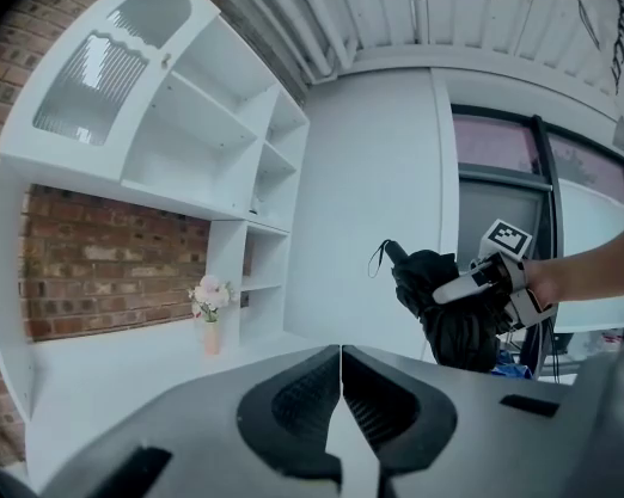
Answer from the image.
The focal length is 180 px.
Prompt: whether the point at [405, 134] is farther from the viewer than the point at [179, 351]
Yes or no?
Response: Yes.

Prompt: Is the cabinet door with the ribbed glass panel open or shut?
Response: The cabinet door with the ribbed glass is shut.

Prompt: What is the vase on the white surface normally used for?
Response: Holding flowers

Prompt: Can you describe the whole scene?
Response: A white unit with shelves and a glass-fronted cabinet stands against a brick wall, with pale flowers in a vase on its surface. On the right, a person's arm reaches in with a device on the hand, holding a black folded item with a wrist strap. Dark gripper jaws are in the foreground, and there are windows on the right.

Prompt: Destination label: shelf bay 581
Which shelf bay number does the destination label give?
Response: The label gives shelf bay 581.

Prompt: Is the umbrella at [444, 311] or is the point at [332, 244] the farther one from the camera? Tell me briefly.
Response: Probably the point at [332, 244].

